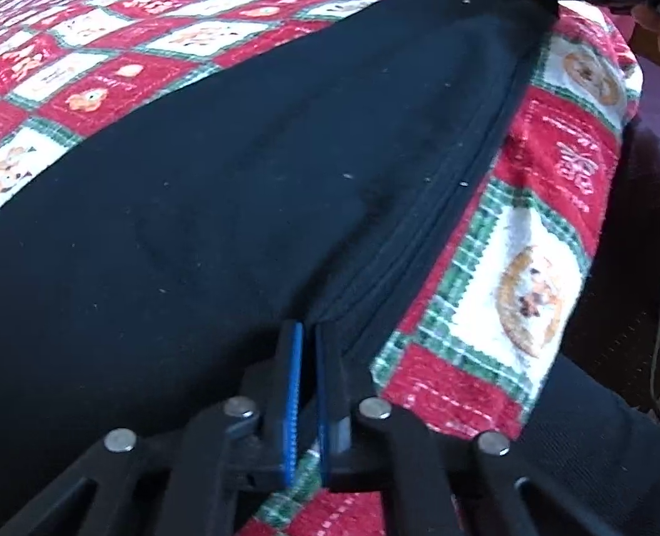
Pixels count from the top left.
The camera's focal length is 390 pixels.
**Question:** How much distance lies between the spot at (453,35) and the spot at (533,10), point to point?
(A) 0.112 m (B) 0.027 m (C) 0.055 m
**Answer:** A

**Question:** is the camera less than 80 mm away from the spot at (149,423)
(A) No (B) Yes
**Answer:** A

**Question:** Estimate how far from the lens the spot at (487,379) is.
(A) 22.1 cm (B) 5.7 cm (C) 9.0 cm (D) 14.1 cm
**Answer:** D

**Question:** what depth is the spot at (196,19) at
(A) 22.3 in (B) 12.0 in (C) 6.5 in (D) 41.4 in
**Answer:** B

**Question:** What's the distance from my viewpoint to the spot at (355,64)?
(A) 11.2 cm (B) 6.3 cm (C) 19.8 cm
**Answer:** C

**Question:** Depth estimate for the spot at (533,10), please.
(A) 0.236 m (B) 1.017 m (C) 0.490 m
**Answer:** A

